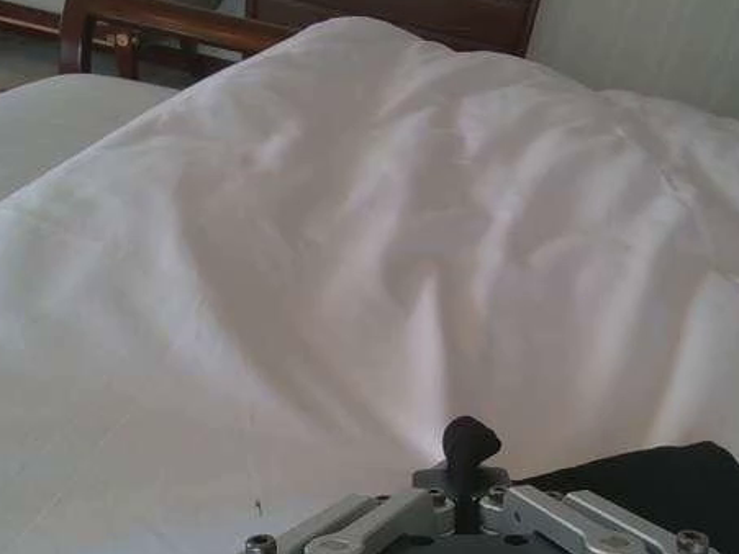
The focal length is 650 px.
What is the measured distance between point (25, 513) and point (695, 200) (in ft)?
2.045

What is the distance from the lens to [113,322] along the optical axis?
270 millimetres

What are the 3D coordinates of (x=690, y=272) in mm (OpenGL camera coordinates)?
(236, 3, -459)

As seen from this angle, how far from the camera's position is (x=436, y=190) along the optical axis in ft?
1.702

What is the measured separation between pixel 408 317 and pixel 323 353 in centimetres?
6.2

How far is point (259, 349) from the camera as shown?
0.288 m

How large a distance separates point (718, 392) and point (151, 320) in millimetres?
286

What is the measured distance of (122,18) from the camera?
4.384ft

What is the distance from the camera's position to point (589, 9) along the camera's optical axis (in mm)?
3020

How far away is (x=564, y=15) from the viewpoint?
3.043 metres

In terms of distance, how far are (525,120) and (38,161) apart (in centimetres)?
63.4

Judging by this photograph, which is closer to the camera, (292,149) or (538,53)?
(292,149)

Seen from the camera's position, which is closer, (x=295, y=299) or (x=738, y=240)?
(x=295, y=299)

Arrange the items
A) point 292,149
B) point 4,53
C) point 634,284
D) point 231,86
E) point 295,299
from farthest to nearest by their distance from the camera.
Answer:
1. point 4,53
2. point 231,86
3. point 292,149
4. point 634,284
5. point 295,299

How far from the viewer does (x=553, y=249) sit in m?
0.456

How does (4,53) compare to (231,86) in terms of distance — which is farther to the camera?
(4,53)

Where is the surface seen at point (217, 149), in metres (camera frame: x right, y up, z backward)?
(-0.104, 0.087, -0.465)

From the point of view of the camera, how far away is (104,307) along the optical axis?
27.5cm

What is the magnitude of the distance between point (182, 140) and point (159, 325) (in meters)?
0.237

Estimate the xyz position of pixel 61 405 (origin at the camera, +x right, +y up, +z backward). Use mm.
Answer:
(-104, -44, -223)

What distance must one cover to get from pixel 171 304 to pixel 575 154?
1.740 ft

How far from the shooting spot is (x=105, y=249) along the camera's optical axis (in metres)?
0.310

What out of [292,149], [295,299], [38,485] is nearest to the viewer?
[38,485]
